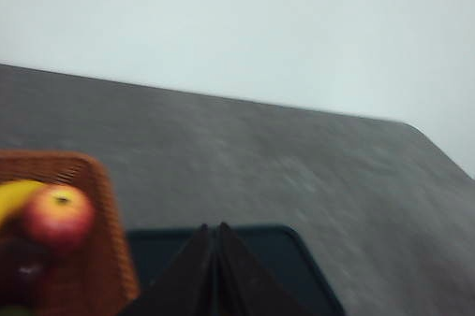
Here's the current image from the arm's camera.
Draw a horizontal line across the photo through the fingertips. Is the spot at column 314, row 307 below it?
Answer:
Yes.
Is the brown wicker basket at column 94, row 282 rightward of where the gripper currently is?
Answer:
No.
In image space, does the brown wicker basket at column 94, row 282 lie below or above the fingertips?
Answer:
Below.
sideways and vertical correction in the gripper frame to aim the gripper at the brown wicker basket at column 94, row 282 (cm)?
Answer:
left: 12.0, down: 21.3
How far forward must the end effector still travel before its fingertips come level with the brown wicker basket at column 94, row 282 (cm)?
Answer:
23.7
